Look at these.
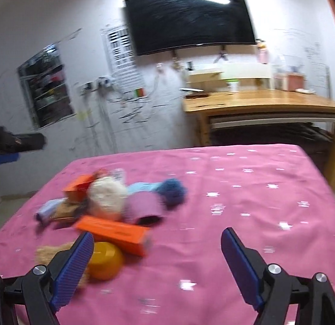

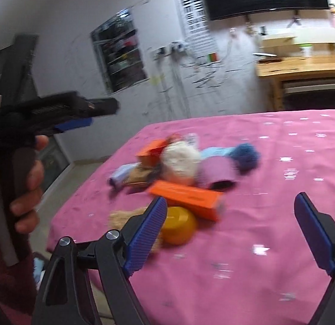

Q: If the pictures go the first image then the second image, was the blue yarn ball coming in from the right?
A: no
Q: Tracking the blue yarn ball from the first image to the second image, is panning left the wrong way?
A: yes
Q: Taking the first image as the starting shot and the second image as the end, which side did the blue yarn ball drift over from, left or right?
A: left
